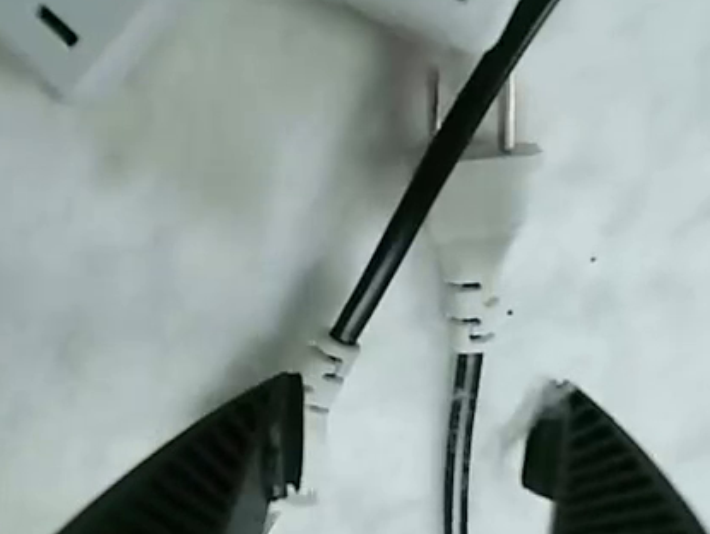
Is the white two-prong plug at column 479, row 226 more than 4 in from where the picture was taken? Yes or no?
yes

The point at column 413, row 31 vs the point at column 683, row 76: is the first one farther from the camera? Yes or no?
no

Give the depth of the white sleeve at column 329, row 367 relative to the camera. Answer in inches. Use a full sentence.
The white sleeve at column 329, row 367 sits 5.9 in from the camera.

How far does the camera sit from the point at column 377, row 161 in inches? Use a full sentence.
The z-distance from the camera to the point at column 377, row 161 is 5.7 in.

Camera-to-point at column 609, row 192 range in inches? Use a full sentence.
The picture puts the point at column 609, row 192 at a depth of 6.0 in.

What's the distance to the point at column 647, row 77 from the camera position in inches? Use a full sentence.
Relative to the camera, the point at column 647, row 77 sits at a depth of 5.8 in.

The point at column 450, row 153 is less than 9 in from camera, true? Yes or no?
yes

